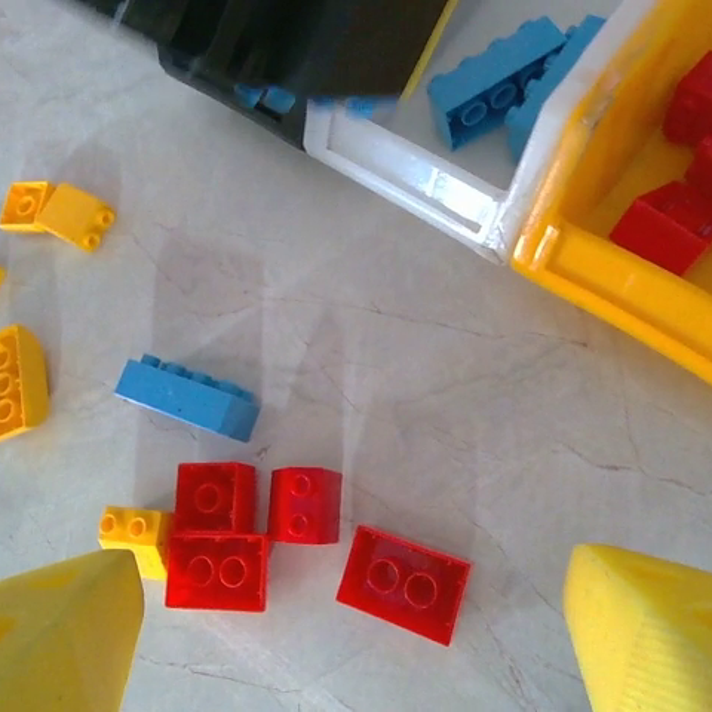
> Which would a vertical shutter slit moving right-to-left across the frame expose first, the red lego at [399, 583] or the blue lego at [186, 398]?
the red lego
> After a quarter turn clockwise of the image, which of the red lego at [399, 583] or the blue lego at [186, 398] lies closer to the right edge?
the blue lego
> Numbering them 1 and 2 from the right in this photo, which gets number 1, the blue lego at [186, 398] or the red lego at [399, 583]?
the red lego
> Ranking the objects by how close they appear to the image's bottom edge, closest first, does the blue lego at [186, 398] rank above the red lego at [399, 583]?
no
